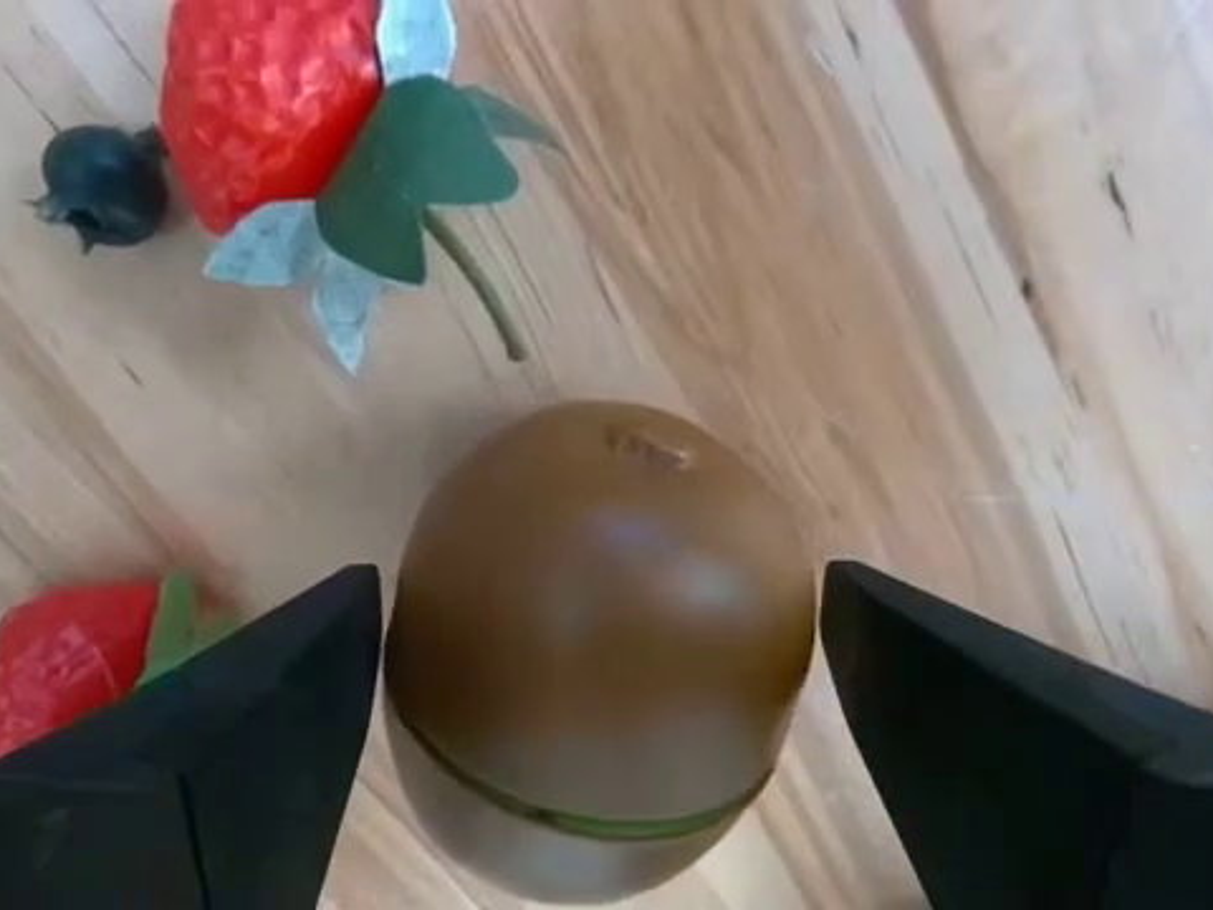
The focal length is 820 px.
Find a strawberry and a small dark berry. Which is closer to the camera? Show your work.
Strawberry: at (274, 77), depth ≈ 7.7 cm
Small dark berry: at (104, 198), depth ≈ 10.1 cm
Comparison: 7.7 < 10.1
Closer to the camera: strawberry
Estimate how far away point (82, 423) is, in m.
0.127
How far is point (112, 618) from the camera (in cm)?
12.0
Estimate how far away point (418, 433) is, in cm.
12.3
